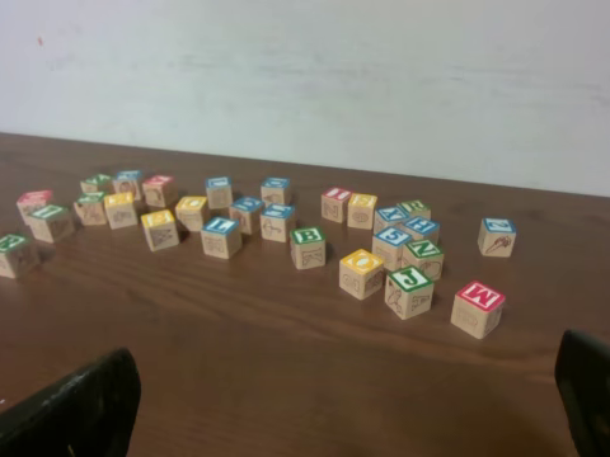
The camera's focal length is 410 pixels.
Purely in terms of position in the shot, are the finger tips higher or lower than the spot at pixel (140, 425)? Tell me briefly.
In the shot, the finger tips appear higher than the spot at pixel (140, 425).

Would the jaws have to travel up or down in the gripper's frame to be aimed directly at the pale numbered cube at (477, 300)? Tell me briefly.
You'd move down.

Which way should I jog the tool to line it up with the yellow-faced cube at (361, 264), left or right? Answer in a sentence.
The side of the gripper that the yellow-faced cube at (361, 264) is on is the right.

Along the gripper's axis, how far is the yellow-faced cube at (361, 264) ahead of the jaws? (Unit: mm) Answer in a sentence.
Measured along the approach axis, the fingertips are short of the yellow-faced cube at (361, 264) by 254 millimeters.

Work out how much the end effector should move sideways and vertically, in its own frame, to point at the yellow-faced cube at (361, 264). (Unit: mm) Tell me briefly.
Move 21 millimeters to the right and 115 millimeters down.

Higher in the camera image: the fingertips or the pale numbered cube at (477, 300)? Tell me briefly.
The pale numbered cube at (477, 300) is higher in the camera image.

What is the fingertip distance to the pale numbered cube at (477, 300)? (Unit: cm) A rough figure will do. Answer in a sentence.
The straight-line distance between the gripper tips and the pale numbered cube at (477, 300) is 26 centimeters.

